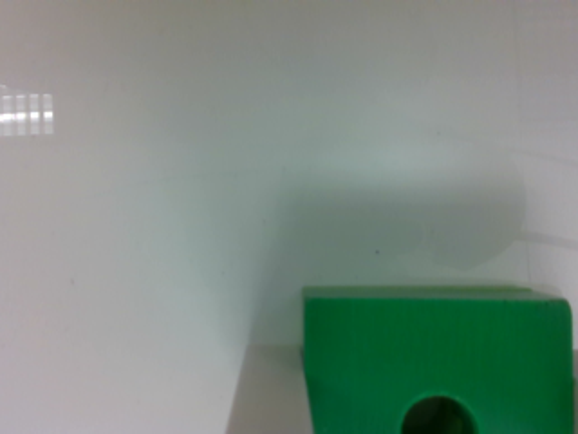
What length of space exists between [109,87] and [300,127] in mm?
54

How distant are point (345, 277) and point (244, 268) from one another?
0.028 m

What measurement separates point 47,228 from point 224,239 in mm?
48

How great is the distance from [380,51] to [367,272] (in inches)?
2.39

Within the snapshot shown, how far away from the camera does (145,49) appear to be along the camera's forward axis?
154 mm

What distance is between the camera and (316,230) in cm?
15.2

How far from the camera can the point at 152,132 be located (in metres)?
0.153

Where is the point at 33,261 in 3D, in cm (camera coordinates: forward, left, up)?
(15.2, 7.0, -1.2)

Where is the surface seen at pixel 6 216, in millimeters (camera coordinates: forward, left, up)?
(153, 78, 0)

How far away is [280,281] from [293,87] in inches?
2.10

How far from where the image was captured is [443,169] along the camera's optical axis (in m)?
0.152

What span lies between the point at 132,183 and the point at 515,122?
10.6 centimetres

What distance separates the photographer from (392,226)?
0.152 m

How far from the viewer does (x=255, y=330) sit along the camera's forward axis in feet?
0.496

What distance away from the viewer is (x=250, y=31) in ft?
0.506

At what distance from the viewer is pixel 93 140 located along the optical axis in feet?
0.503

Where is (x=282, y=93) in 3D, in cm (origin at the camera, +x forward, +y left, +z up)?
(15.3, 0.2, 3.4)

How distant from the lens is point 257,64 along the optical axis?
15.4 centimetres
